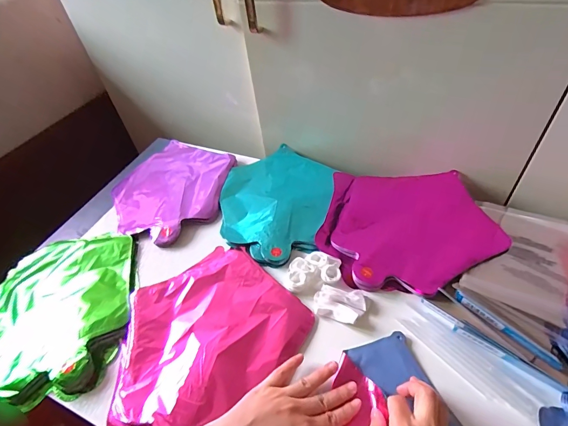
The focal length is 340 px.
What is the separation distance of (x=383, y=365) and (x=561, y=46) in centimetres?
58.2

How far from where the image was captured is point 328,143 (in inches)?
28.63

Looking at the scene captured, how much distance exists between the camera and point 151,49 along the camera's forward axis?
3.544 ft

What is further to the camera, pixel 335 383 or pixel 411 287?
pixel 411 287

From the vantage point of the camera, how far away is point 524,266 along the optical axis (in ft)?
1.509

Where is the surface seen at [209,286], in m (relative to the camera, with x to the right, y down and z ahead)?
(-0.106, 0.104, 0.485)

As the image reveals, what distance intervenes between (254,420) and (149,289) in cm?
24.6

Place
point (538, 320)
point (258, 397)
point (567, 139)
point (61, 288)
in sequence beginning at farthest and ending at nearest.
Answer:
point (567, 139), point (61, 288), point (538, 320), point (258, 397)

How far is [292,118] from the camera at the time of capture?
2.272ft

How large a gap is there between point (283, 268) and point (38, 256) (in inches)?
16.03

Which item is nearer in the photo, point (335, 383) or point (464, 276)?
point (335, 383)

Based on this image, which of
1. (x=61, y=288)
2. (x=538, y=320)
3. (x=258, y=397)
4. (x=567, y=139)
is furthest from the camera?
(x=567, y=139)

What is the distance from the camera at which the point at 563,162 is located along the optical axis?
22.56 inches

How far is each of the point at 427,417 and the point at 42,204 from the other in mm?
1024

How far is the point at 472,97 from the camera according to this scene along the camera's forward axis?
25.68 inches

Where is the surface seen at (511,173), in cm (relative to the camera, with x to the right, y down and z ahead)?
(41.2, -7.2, 62.0)

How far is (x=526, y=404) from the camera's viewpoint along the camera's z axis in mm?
357

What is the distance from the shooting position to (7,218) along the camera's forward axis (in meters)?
0.882

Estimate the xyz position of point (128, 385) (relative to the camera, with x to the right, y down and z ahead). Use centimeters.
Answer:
(-18.1, 20.0, 39.8)

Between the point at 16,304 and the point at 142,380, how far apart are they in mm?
247

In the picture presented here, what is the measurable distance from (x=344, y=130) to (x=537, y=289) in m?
0.441

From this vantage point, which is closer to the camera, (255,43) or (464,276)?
(464,276)

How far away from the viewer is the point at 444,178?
1.904 ft
